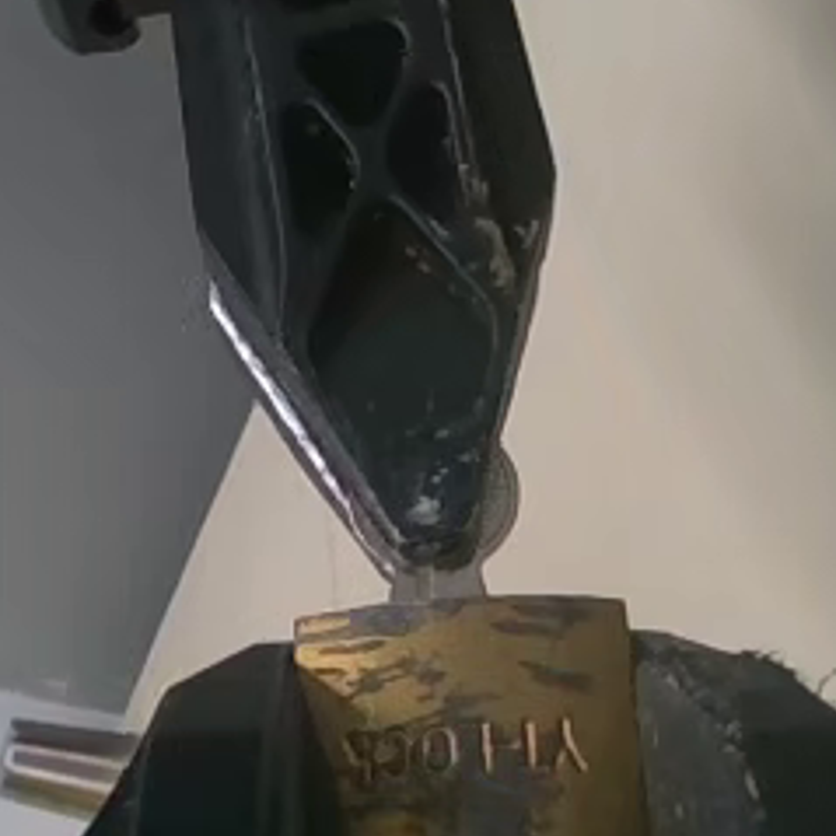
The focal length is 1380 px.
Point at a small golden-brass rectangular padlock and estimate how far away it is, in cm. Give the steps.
Location: (477, 715)
Opposite edges: (334, 772), (638, 760)
Size in the image = √((638 - 334)² + (772 - 760)²) = 304 px
Real size ≈ 2.0 cm
Depth = focal length · real size / size in the image = 1380 · 2.0 / 304 = 9.1 cm
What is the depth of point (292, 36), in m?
0.108
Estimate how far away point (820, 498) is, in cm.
23.6
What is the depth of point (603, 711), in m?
0.091
